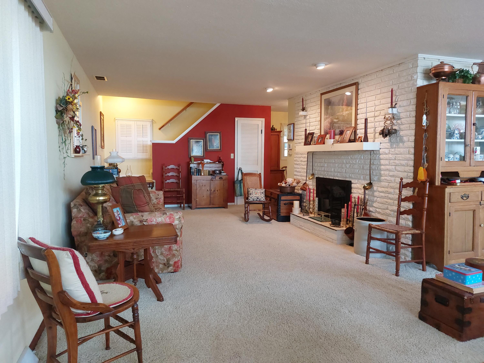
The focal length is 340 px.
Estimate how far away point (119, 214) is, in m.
3.000
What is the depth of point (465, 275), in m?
2.398
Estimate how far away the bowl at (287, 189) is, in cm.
640.5
